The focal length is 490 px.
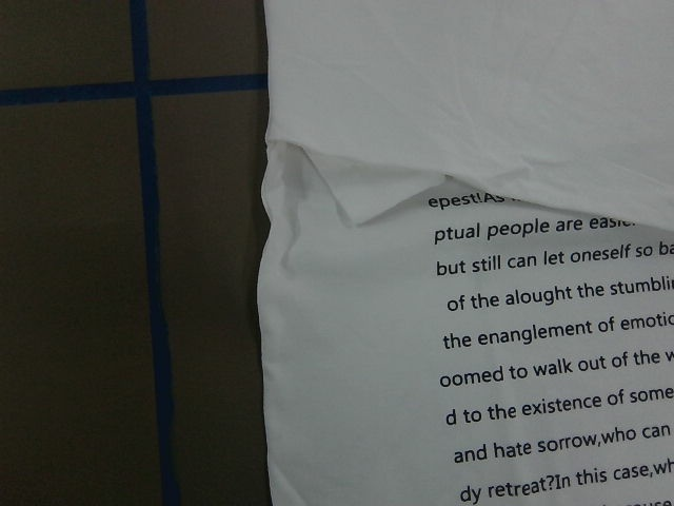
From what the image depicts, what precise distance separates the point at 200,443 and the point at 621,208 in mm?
295

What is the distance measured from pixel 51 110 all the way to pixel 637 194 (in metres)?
0.368

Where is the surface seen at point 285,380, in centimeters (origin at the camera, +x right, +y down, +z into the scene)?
(-3.0, 7.3, 28.7)

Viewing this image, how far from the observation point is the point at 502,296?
0.985ft

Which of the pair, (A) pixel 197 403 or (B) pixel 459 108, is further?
(B) pixel 459 108

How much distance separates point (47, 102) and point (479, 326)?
292mm

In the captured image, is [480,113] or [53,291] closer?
[53,291]

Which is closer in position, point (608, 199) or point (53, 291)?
point (53, 291)

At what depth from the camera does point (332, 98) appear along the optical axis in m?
0.298

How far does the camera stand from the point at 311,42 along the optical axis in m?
0.303

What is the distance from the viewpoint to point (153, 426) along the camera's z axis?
28.0 cm

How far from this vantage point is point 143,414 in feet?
0.921

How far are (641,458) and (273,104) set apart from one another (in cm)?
31.0

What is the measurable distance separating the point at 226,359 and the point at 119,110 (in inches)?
6.43

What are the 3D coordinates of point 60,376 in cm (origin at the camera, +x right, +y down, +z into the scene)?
(-15.8, 6.9, 27.9)

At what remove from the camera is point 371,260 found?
294 mm

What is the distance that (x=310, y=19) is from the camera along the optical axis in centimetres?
30.6

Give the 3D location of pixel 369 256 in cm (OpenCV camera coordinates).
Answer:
(1.9, 0.0, 29.4)

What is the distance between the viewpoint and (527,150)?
0.308m

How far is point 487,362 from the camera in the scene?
0.968 ft

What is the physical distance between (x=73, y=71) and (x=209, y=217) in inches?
4.77
